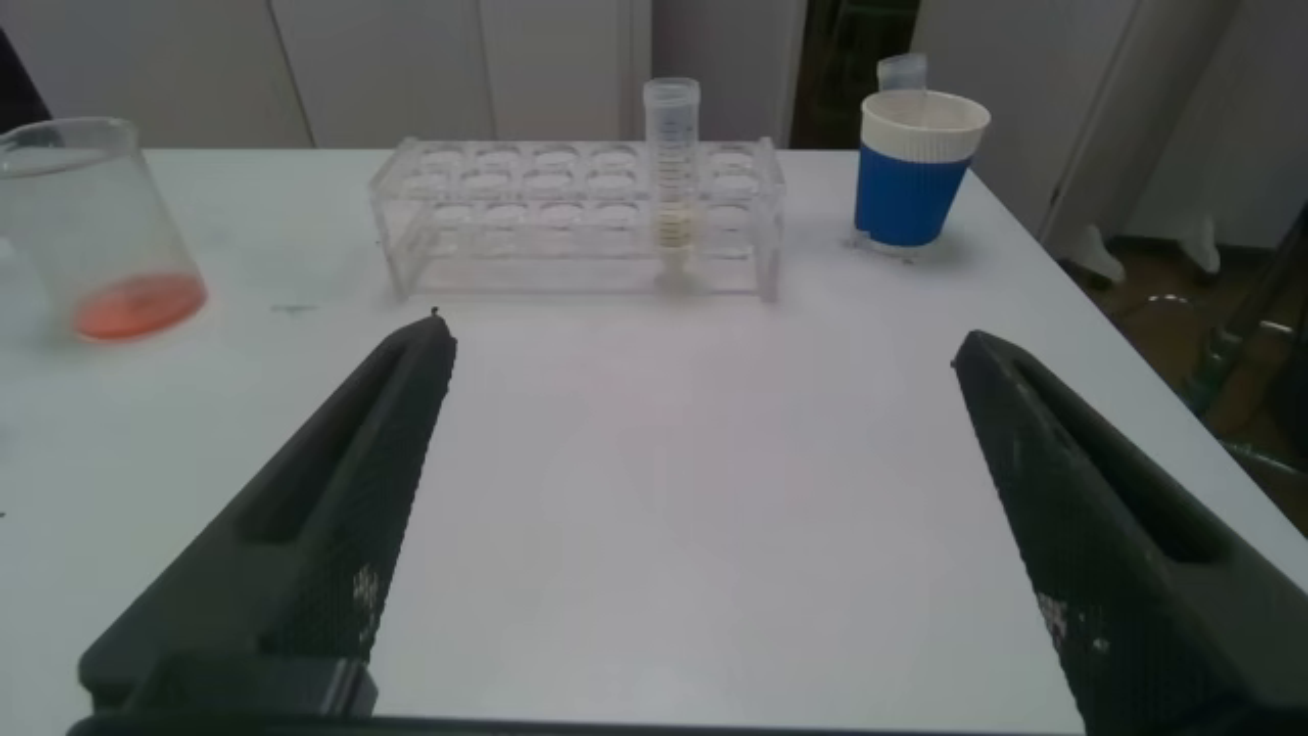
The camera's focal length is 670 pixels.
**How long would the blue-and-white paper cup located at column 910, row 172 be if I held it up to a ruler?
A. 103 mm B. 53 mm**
A

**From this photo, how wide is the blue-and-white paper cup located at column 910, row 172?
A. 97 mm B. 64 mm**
B

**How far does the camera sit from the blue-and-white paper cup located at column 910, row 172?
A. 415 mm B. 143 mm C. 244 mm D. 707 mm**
A

